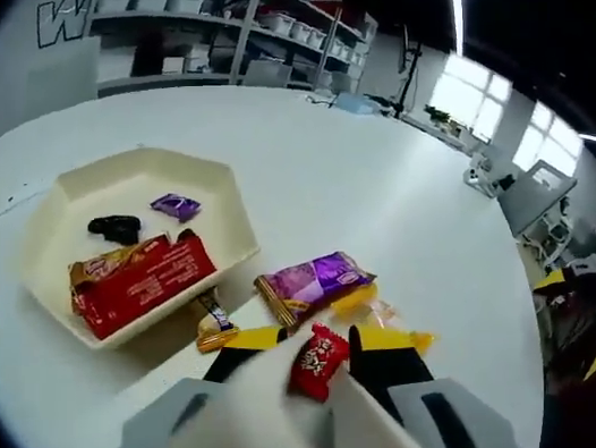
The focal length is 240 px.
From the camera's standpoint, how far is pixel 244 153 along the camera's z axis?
1.107 ft

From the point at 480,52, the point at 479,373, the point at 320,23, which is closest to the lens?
the point at 479,373

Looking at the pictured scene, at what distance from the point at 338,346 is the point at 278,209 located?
16.1 cm

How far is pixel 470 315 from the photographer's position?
17.5cm

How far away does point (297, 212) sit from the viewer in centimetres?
24.7

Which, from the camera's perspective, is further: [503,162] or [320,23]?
[503,162]

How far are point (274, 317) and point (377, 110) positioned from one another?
1415 millimetres

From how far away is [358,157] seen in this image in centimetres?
45.1

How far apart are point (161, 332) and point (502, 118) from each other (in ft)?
19.045

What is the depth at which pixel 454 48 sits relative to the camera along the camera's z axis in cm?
319.4

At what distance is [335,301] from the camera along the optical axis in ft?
0.494

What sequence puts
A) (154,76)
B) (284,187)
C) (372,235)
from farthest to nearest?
(154,76) → (284,187) → (372,235)

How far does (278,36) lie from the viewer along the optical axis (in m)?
1.989

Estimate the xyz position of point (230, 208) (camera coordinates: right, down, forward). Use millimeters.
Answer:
(-56, -13, 192)

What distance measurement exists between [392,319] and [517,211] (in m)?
0.898

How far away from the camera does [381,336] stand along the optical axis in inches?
3.48

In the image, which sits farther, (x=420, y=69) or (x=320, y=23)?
(x=420, y=69)

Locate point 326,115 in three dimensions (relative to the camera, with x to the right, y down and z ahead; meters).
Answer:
(0.096, -0.380, 0.774)

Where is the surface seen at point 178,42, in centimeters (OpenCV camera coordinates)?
(-123.9, -177.9, 164.7)

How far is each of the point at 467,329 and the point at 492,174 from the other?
535.5 centimetres

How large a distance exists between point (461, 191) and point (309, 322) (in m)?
0.559

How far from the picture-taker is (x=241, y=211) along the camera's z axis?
0.174m

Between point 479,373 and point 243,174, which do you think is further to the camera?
point 243,174
